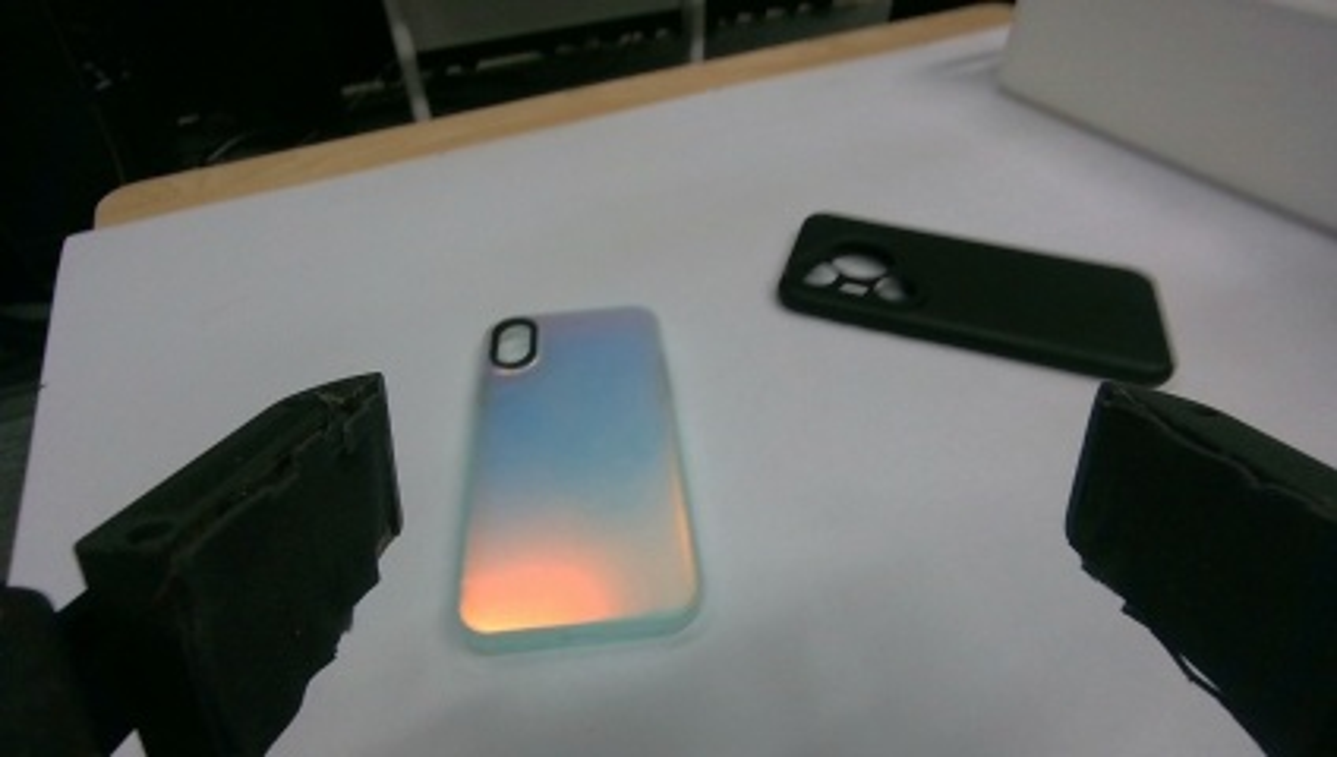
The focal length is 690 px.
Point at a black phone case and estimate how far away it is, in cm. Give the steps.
Pixel: (1042, 307)
Endpoints: (791, 258), (1165, 333)
Apparent size = √((1165 − 791)² + (333 − 258)²) = 381 px
Physical size ≈ 16.1 cm
Depth = focal length × physical size / apparent size = 690 × 16.1 / 381 = 29.2 cm
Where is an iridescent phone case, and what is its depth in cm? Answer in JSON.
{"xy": [578, 563], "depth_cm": 21.5}
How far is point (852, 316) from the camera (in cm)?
30.0
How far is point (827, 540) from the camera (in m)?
0.226
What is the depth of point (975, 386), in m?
0.278
